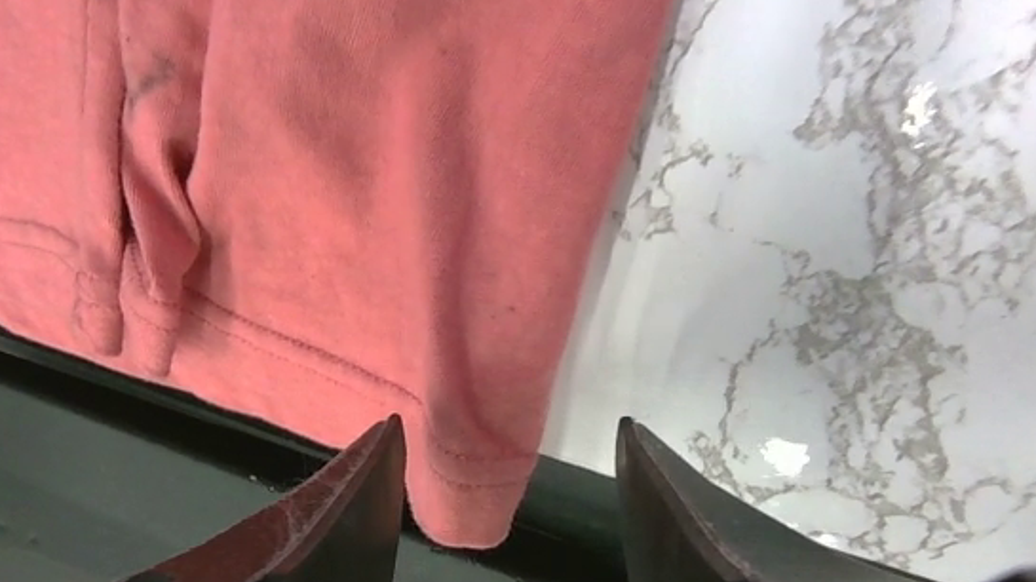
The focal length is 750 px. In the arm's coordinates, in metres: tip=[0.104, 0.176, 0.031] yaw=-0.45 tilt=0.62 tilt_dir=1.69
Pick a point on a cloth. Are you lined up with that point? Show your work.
Cloth: at (268, 143)
Going straight down, the gripper lands at: (529, 412)
Offset right in the picture ≈ -0.060 m
Offset up in the picture ≈ 0.054 m
Picture right, in the arm's axes = (cos(yaw), sin(yaw)) = (cos(-0.45), sin(-0.45)) = (0.900, -0.435)
Picture up, in the arm's axes = (-sin(yaw), cos(yaw)) = (0.435, 0.900)
Move = offset right * picture right + offset up * picture up = -0.060 * (0.900, -0.435) + 0.054 * (0.435, 0.900) = (-0.031, 0.075) m
New position = tip + move = (0.104, 0.176) + (-0.031, 0.075) = (0.073, 0.251) m
Distance to move = sqrt((-0.031)^2 + 0.075^2) = 0.081 m
Lined up (within 0.02 m)? 0.081 >= 0.02, so no
